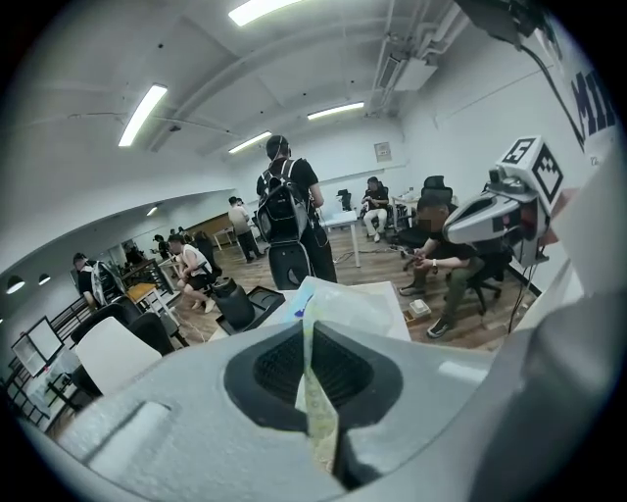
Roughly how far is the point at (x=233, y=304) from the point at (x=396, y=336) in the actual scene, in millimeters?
Just about 611 millimeters.

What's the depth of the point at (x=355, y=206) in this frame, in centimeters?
About 464.0 centimeters.

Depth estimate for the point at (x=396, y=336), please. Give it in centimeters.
The camera is 38.8 centimeters from the point at (x=396, y=336).

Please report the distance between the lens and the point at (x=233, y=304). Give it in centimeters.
Around 55.1 centimeters.

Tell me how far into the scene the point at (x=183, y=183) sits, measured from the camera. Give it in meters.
Roughly 2.920 meters.

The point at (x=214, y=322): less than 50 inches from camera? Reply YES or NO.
NO.

